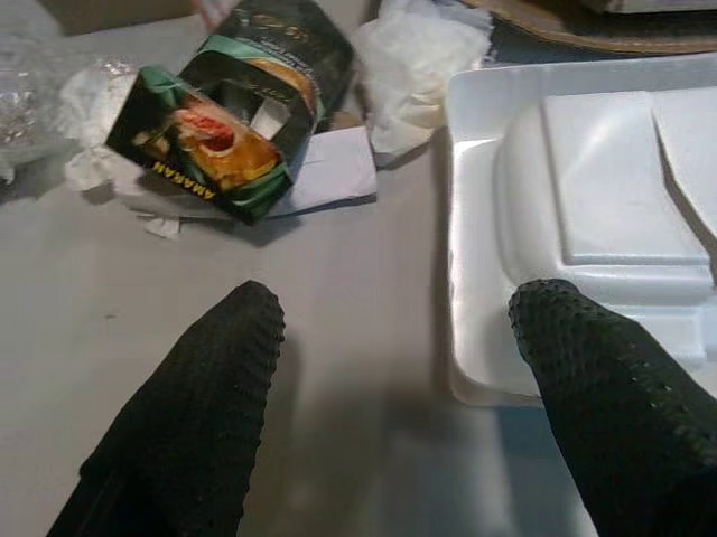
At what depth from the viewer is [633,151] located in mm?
130

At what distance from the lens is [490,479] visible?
12.8cm

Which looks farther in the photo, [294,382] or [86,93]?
[86,93]

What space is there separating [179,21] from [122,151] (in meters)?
0.104

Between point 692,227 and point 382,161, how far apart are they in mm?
107

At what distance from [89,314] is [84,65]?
0.113 meters

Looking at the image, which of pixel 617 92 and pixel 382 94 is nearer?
pixel 617 92

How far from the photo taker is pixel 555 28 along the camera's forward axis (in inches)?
7.70

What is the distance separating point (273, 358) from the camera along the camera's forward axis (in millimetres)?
98

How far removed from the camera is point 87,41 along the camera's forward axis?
21.4 cm

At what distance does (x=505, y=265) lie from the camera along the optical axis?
0.141 m

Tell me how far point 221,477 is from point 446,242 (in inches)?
4.66

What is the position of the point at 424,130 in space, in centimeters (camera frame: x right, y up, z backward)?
(2.5, 5.5, -18.3)

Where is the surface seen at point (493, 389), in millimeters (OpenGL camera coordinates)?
(38, -35, -131)

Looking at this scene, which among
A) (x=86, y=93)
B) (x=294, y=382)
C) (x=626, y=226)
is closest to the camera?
(x=626, y=226)

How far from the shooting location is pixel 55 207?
0.204 m

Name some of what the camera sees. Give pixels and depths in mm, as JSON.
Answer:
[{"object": "dark green snack packet", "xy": [213, 124], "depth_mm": 145}, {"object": "crumpled tissue", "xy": [420, 67], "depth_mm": 173}]

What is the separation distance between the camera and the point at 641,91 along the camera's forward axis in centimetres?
13.9
